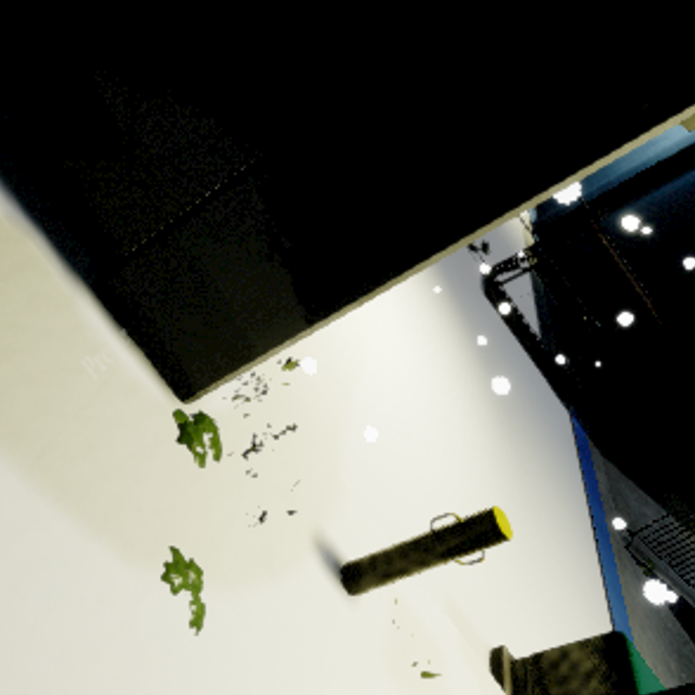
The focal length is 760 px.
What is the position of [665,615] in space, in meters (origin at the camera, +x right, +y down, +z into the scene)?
(4.57, 3.93, 13.10)

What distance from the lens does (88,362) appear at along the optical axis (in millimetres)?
4138

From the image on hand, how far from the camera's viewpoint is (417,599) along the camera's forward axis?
6198 millimetres

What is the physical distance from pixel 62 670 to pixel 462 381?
7.87m

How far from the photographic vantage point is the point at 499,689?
6695 millimetres

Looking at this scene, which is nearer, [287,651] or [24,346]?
[24,346]

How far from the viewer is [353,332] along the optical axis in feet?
26.8

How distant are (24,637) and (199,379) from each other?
1.88 meters

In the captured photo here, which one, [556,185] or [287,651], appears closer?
[556,185]

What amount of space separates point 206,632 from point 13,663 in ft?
4.03

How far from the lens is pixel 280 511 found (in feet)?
16.8

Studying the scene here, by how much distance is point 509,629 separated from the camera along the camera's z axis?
784 cm

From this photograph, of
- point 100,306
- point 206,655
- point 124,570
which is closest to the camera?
point 124,570

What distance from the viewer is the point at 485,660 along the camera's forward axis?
708cm

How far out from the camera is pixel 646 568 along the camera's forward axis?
43.6 feet

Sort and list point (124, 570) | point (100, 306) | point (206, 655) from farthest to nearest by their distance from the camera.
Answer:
point (100, 306) → point (206, 655) → point (124, 570)

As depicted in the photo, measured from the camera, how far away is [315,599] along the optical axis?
5.01m

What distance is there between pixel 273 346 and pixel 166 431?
0.82 metres

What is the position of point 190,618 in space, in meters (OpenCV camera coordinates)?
(-0.82, 1.35, 3.91)

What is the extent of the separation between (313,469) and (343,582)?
81 centimetres

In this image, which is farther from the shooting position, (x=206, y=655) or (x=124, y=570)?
(x=206, y=655)

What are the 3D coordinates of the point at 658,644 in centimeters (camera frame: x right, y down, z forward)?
(405, 395, 1192)

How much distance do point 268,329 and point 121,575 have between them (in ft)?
5.05
